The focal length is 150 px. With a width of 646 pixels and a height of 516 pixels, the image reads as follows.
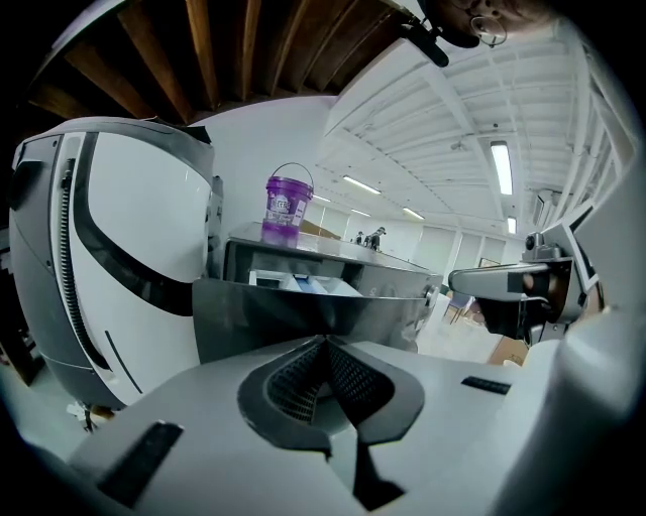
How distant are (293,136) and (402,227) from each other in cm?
557.6

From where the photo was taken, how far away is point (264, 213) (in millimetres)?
1472

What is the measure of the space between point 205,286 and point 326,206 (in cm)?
647.8

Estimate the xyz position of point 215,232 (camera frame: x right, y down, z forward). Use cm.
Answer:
(-77.6, -19.6, 96.7)

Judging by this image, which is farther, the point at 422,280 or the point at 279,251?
the point at 422,280

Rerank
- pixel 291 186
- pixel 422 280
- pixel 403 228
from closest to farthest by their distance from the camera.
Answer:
pixel 422 280 < pixel 291 186 < pixel 403 228

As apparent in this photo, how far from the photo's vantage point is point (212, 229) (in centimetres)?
89.8

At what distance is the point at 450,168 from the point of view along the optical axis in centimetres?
194.4

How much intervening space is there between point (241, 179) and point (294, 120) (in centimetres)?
82.7

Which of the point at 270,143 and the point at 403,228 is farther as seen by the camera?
the point at 403,228

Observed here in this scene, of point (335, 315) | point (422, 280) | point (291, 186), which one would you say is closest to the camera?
point (335, 315)

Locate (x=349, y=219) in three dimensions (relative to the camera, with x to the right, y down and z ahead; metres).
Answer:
(1.224, -1.804, 6.660)

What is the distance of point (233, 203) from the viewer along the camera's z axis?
1295mm

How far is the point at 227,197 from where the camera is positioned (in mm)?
1248

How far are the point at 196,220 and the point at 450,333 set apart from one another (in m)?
3.869

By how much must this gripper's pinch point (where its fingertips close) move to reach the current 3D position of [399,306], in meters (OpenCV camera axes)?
(0.065, -0.008, 0.022)

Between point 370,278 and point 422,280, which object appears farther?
point 422,280

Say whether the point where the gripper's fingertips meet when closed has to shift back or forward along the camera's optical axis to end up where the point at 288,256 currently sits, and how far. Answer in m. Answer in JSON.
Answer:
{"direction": "forward", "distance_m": 0.088}

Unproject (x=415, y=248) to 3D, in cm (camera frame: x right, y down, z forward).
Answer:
(349.6, -40.7, 521.7)

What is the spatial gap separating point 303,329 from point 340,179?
456.4 centimetres

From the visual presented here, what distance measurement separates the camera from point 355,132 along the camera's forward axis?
201.5 cm

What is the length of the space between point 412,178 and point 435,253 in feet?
10.600

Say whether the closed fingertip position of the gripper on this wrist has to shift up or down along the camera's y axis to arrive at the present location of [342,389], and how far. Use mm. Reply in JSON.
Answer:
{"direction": "down", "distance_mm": 27}

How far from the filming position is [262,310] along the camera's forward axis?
3.80 inches

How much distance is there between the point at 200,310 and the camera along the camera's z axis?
0.273 ft

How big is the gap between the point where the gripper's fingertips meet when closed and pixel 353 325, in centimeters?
2.0

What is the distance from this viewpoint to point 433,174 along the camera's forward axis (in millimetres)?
2381
